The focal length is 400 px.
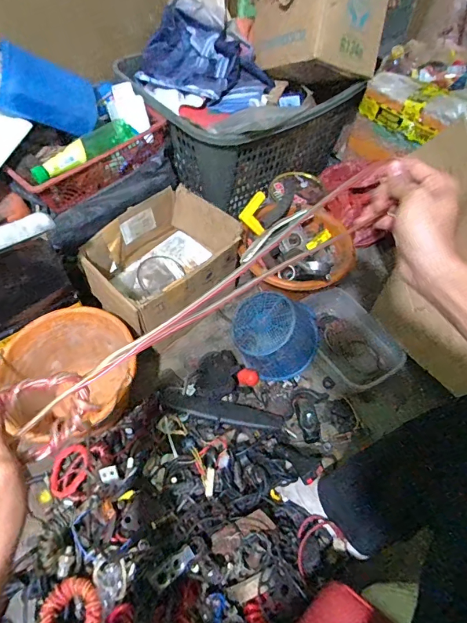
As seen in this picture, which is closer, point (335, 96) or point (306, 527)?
point (306, 527)

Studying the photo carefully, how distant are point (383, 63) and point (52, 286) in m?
1.01

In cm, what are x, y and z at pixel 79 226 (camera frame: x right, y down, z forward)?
(-31.5, -17.4, 82.0)

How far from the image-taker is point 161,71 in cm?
99.4

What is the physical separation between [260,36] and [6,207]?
73.6cm

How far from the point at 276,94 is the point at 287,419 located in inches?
30.86

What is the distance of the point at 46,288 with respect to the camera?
2.419ft

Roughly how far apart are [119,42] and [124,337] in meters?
0.72

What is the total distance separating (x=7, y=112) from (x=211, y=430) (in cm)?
70.4

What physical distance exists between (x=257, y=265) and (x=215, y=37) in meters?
0.59

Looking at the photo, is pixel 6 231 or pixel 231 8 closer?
pixel 6 231

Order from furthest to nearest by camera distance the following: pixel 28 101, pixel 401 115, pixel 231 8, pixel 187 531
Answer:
pixel 231 8, pixel 401 115, pixel 28 101, pixel 187 531

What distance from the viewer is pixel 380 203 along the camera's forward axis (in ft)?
1.31

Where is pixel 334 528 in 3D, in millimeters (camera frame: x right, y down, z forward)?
(171, 367, 680)

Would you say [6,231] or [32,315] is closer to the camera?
[6,231]

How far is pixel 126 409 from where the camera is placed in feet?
2.71

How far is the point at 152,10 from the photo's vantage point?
3.141 ft

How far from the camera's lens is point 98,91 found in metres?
0.91

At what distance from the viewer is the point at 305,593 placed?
2.002 ft

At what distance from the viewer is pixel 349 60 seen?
902mm

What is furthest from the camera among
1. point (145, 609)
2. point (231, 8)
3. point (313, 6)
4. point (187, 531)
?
point (231, 8)

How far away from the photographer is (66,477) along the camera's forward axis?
0.75 m

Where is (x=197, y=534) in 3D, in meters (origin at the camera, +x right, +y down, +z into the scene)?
(-0.059, 0.366, 0.658)
